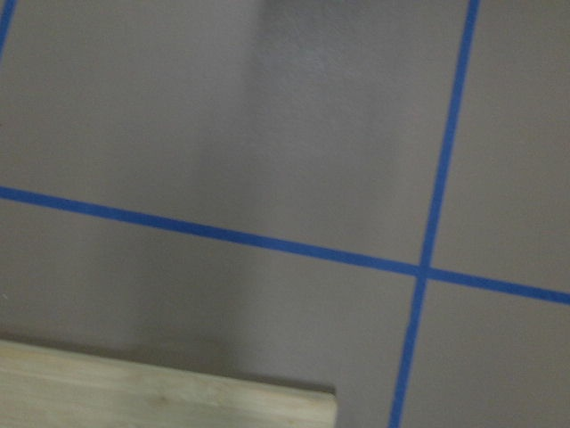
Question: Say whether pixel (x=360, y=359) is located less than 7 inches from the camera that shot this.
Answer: no

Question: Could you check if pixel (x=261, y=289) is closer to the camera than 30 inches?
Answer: yes

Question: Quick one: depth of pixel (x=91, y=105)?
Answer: about 14.1 inches

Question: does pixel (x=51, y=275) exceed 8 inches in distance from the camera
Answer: yes

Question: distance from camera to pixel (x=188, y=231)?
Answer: about 14.0 inches

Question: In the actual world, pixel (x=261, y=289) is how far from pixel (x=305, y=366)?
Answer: about 2.9 inches

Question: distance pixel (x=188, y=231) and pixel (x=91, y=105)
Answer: about 5.5 inches

